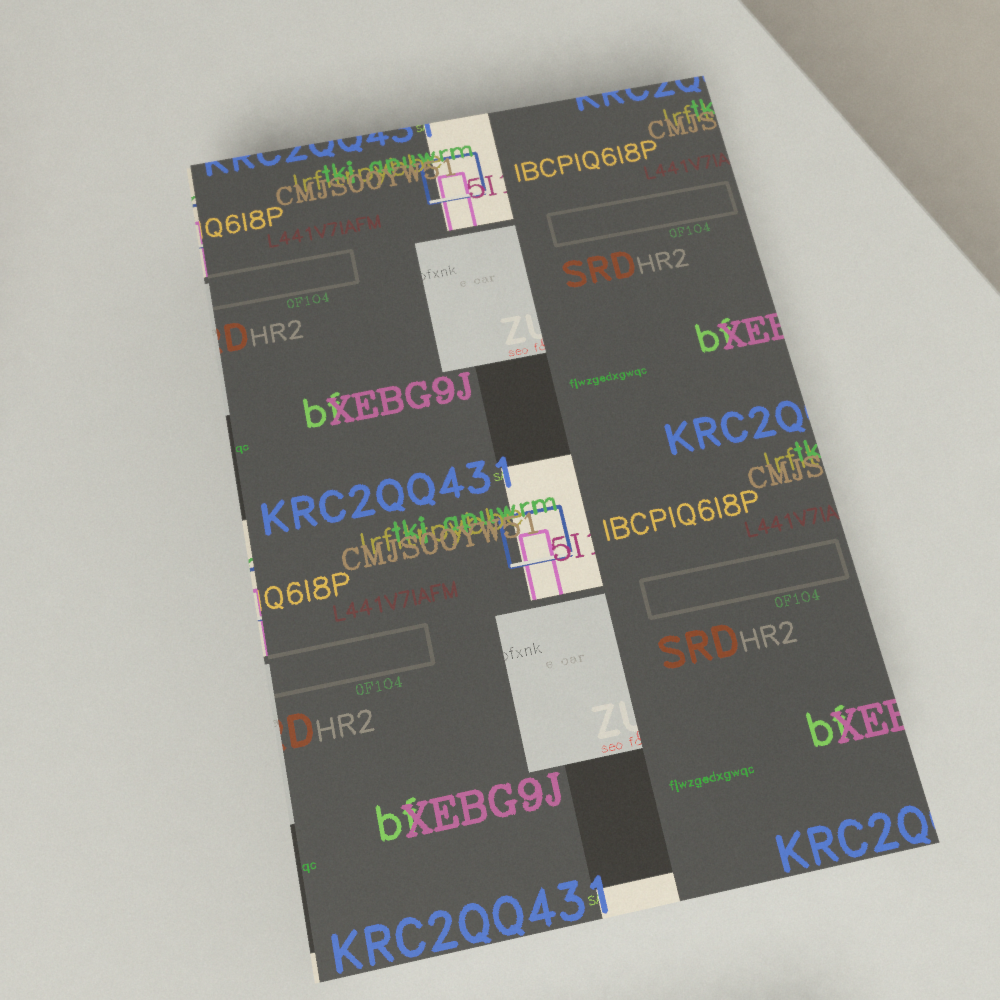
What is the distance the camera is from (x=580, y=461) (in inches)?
10.22

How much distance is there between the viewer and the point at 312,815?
9.34 inches

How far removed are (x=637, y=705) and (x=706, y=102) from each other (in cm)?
13.8

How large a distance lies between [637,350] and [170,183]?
0.131 m

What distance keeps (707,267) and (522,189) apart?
4.4 centimetres

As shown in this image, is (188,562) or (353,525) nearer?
(353,525)

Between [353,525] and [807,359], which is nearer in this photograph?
[353,525]

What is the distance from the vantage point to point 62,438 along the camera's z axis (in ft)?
0.971

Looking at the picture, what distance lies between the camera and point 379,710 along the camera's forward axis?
24.3 cm

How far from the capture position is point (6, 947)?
0.261m

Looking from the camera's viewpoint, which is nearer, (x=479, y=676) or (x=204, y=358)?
(x=479, y=676)

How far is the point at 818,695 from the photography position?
24.5cm

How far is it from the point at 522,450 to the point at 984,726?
0.392ft

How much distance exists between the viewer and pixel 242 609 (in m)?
0.284

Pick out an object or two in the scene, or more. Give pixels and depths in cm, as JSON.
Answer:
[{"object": "book", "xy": [537, 530], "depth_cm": 25.5}]

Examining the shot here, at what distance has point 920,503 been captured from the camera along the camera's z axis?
29.4cm

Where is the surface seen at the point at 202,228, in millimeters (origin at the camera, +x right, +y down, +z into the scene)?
(-65, -59, 275)

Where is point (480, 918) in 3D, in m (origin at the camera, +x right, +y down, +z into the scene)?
(-0.004, 0.077, 0.232)
